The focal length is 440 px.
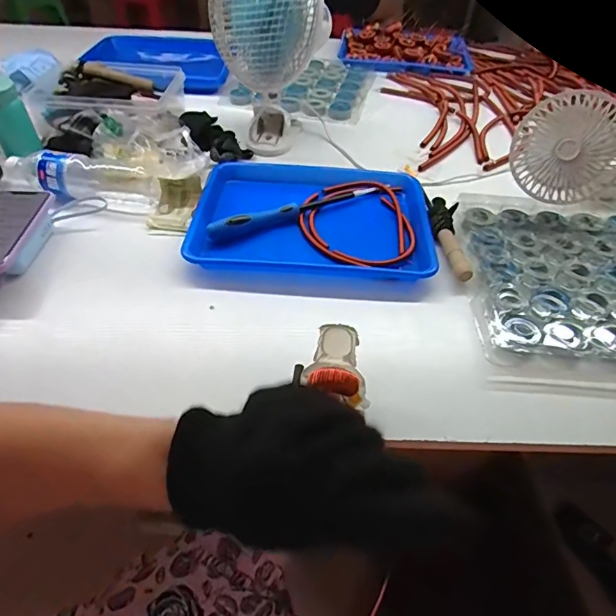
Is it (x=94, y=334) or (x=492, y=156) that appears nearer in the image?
(x=94, y=334)

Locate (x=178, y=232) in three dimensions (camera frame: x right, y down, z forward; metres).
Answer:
(-0.185, -0.108, 0.628)

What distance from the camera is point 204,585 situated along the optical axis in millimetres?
443

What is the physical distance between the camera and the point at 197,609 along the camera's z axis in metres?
0.43

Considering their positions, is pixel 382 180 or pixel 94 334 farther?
pixel 382 180

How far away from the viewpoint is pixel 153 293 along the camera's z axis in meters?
0.55

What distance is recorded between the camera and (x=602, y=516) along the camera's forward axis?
106.7 centimetres

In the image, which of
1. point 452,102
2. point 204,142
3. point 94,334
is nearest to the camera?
point 94,334

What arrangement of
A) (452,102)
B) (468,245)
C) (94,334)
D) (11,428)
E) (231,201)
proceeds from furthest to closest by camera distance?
(452,102) > (231,201) > (468,245) > (94,334) > (11,428)

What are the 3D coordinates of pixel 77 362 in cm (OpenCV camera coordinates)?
(-26.8, 6.3, 51.1)

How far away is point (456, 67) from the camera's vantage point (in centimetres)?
112.3

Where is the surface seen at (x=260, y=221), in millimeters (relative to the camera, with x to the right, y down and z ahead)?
(-68, -124, 633)

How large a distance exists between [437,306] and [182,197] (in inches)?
16.55

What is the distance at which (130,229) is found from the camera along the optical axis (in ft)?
2.09

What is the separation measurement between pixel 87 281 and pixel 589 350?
1.987 ft

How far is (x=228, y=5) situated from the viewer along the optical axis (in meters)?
0.68

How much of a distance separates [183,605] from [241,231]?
1.461 feet

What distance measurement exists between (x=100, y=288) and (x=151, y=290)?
0.07m

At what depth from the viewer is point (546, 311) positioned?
524 mm

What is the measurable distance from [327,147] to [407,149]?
0.495ft

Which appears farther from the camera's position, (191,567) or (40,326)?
(40,326)

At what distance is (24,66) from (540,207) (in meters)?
1.02

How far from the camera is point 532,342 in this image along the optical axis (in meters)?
0.49
